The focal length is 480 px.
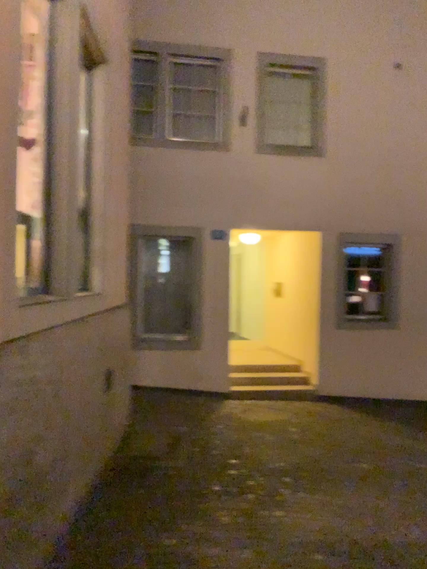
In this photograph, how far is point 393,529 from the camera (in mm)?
3248

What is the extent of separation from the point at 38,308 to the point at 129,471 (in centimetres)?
213

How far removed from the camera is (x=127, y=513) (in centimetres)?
323

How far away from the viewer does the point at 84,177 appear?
156 inches

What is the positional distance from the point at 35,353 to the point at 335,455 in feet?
11.3

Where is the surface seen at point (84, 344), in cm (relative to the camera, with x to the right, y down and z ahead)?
(-94, 49, 350)

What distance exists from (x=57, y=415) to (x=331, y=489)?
236 cm

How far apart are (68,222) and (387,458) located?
3814 millimetres

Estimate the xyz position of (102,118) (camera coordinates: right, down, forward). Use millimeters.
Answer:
(-1026, -1494, 4426)

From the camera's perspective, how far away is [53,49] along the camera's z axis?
314 cm

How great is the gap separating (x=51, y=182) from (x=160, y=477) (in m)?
2.49

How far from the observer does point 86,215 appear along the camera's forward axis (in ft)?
12.9

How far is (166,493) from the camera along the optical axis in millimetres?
3602

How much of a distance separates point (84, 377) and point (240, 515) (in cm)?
145

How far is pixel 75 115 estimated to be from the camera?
11.3 feet

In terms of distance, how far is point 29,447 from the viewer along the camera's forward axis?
7.31ft

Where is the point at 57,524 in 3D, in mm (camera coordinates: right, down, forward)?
(-853, 1359, 2623)

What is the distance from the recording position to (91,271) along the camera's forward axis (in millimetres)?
3967
